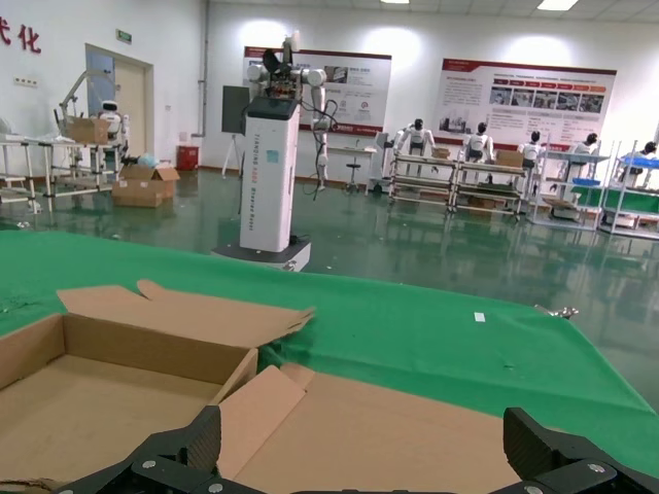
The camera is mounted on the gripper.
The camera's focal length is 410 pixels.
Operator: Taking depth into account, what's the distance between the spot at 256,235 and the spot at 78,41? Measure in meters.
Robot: 4.53 meters.
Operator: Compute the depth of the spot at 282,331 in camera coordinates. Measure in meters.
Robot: 0.52 meters.
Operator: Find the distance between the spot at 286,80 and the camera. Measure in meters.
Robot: 2.54 meters.
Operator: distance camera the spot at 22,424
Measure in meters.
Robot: 0.37 meters.
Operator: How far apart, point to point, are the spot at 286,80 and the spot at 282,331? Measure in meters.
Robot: 2.35 meters.
